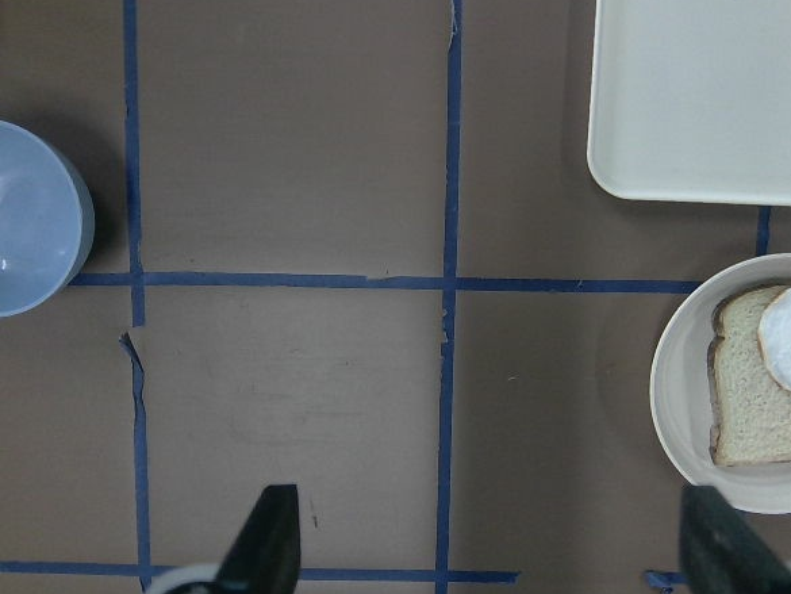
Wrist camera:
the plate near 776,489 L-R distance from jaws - 249 millimetres right
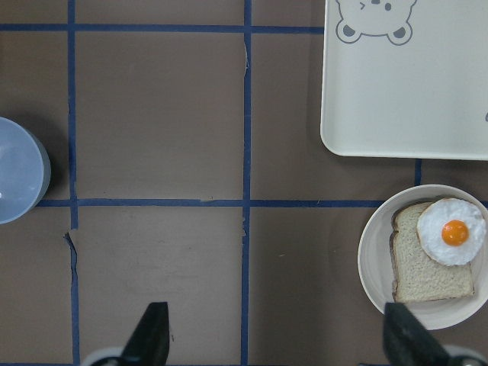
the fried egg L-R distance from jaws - 259 millimetres right
